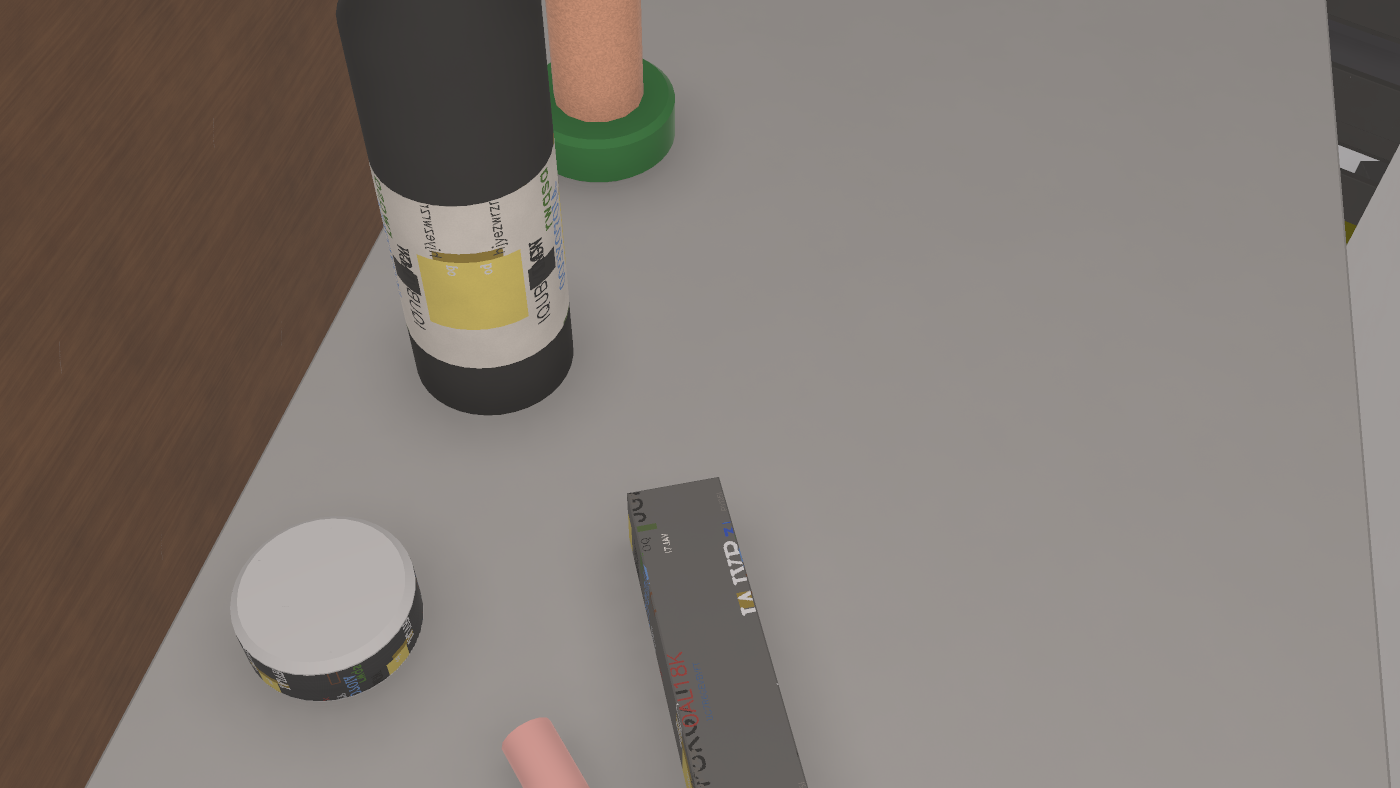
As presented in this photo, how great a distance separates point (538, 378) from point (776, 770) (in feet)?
0.854

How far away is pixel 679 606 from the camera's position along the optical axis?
2.090 feet

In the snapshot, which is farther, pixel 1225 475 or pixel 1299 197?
pixel 1299 197

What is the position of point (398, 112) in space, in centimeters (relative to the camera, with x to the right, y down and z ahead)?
(-12.9, -12.0, 59.8)

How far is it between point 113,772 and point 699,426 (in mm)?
330

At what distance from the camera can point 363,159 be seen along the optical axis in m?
1.459

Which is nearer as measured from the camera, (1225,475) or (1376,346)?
(1225,475)

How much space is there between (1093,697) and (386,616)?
13.04 inches

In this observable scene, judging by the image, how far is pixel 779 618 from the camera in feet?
2.233

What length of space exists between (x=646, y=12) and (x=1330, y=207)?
0.470 metres

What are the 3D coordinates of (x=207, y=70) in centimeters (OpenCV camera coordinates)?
(-39.5, -26.0, 112.1)

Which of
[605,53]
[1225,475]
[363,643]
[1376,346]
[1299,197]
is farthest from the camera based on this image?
[1376,346]

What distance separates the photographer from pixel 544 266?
0.695m

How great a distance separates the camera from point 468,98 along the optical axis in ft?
1.939

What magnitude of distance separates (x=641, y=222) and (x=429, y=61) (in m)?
0.289

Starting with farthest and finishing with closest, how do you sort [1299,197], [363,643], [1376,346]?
[1376,346]
[1299,197]
[363,643]

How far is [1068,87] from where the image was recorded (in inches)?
36.87

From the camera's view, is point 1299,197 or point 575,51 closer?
point 575,51

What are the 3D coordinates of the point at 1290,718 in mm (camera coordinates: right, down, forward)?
(275, 151, 650)

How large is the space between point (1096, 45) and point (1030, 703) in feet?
1.673

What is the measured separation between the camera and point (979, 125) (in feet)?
2.990

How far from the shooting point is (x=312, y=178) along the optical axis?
134.8cm

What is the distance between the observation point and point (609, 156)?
85.2cm
